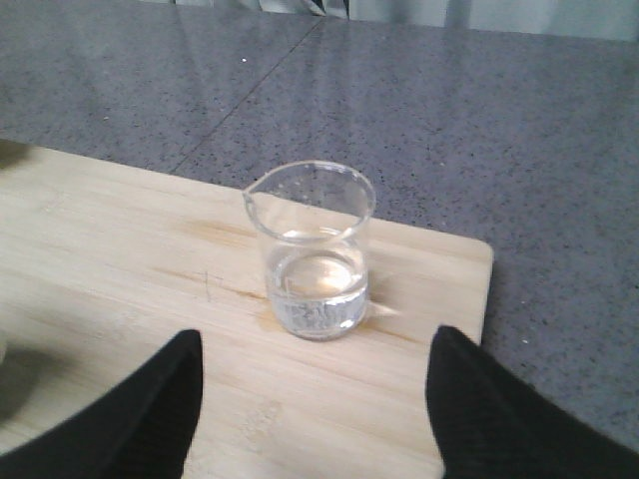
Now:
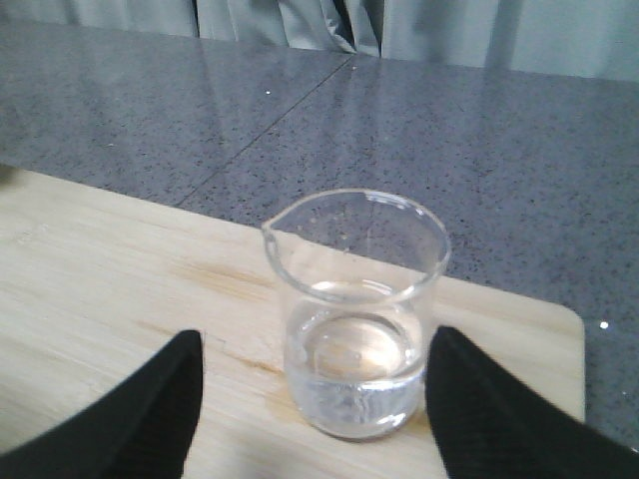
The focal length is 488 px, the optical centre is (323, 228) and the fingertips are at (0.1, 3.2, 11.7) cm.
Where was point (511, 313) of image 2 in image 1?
[439, 248]
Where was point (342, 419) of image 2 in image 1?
[310, 326]
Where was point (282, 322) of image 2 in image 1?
[263, 262]
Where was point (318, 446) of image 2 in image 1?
[293, 345]
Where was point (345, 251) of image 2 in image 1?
[307, 206]
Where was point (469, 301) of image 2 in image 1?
[408, 240]
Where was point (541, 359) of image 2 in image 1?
[457, 280]
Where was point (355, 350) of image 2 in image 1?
[318, 278]
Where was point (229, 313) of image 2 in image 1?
[223, 258]
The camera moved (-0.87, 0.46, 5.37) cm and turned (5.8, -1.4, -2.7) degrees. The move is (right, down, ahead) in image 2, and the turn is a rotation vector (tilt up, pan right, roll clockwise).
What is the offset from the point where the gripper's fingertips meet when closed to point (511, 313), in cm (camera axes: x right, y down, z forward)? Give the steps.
In image 1: (439, 248)
Lens distortion: small
Corrected for the turn = (439, 248) rotated by (-5.8, 1.4, 2.7) degrees = (451, 304)
Shift in x = 451 − 511 = -60 px
Pixels from centre = 451 − 323 = 128 px
Depth = (focal length × move right − pixels from centre × move ahead) ÷ shift = (488 × (-0.87) − 128 × 5.37) ÷ (-60) = (-424.56 − 687.36) ÷ (-60) = -1111.92 ÷ (-60) = 18.5 cm
Right of the camera = (x − centre x) × depth ÷ focal length = (511 − 323) × 18.5 ÷ 488 = 7.1 cm
Down from the camera = (y − centre y) × depth ÷ focal length = (313 − 228) × 18.5 ÷ 488 = 3.2 cm
Offset = (right, down, depth) − fingertips = (7.1, 3.2, 18.5) − (0.1, 3.2, 11.7) = (7.0, 0.0, 6.8) cm
Would the fingertips close on that exact spot? no
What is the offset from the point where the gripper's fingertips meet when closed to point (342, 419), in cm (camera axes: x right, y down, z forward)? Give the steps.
In image 1: (310, 326)
Lens distortion: small
Corrected for the turn = (310, 326) rotated by (-5.8, 1.4, 2.7) degrees = (316, 378)
Shift in y = 378 − 419 = -41 px
Pixels from centre = 378 − 228 = 150 px
Depth = (focal length × move down − pixels from centre × move ahead) ÷ shift = (488 × 0.46 − 150 × 5.37) ÷ (-41) = (224.48 − 805.5) ÷ (-41) = -581.02 ÷ (-41) = 14.2 cm
Right of the camera = (x − centre x) × depth ÷ focal length = (342 − 323) × 14.2 ÷ 488 = 0.6 cm
Down from the camera = (y − centre y) × depth ÷ focal length = (419 − 228) × 14.2 ÷ 488 = 5.6 cm
Offset = (right, down, depth) − fingertips = (0.6, 5.6, 14.2) − (0.1, 3.2, 11.7) = (0.5, 2.4, 2.5) cm
Would the fingertips close on that exact spot? no
